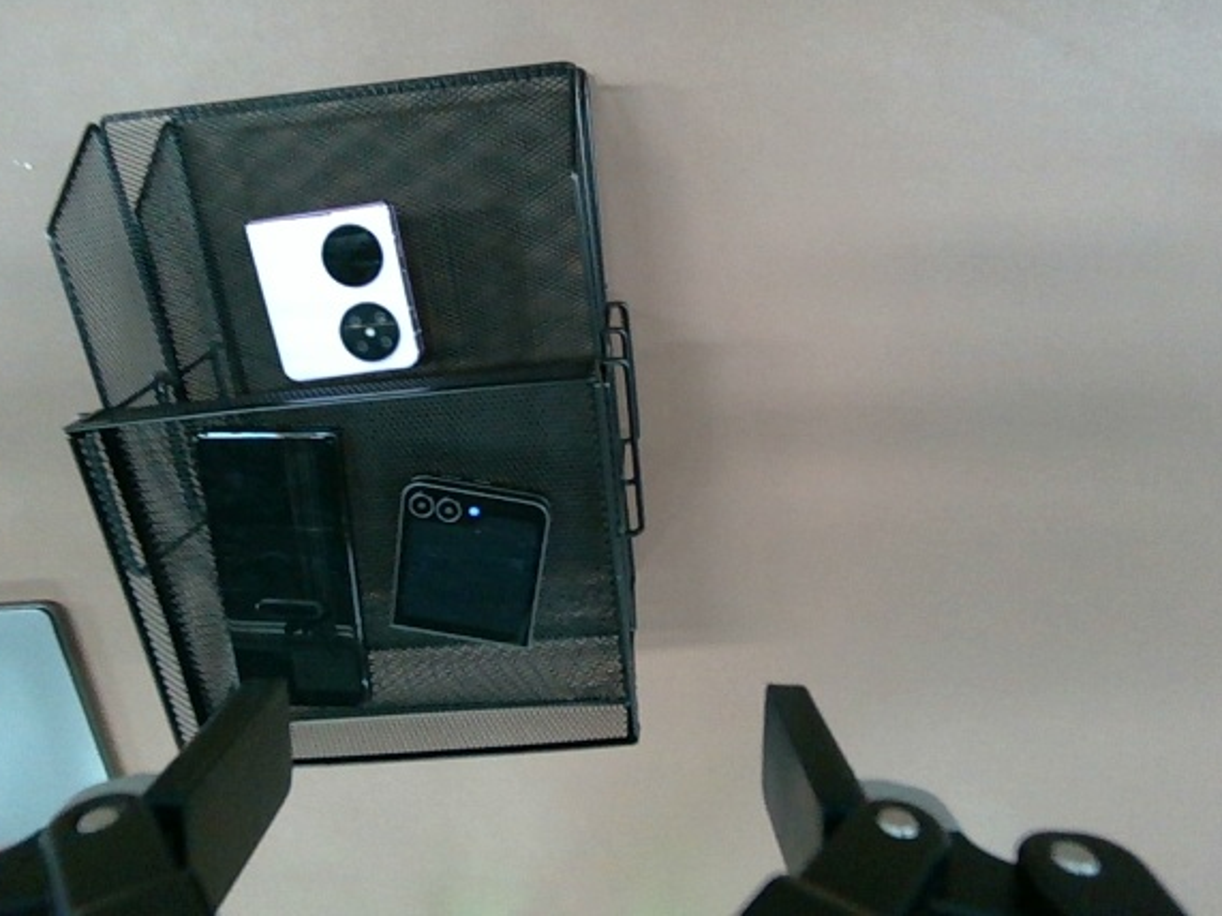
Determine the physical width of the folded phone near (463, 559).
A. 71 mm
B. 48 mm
A
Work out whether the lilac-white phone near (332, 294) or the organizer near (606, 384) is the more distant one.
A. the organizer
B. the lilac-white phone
B
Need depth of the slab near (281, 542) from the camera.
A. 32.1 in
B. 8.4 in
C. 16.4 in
C
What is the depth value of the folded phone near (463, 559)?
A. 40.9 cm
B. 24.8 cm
A
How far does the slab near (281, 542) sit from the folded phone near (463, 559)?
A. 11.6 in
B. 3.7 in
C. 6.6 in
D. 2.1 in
B
